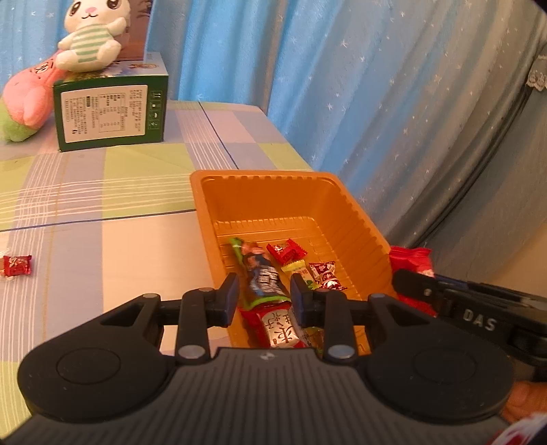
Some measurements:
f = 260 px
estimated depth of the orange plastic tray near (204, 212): 0.248 m
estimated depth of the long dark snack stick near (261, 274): 0.251 m
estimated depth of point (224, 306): 0.097 m
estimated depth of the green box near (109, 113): 0.337 m
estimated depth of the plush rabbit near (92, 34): 0.254 m
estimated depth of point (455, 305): 0.113 m
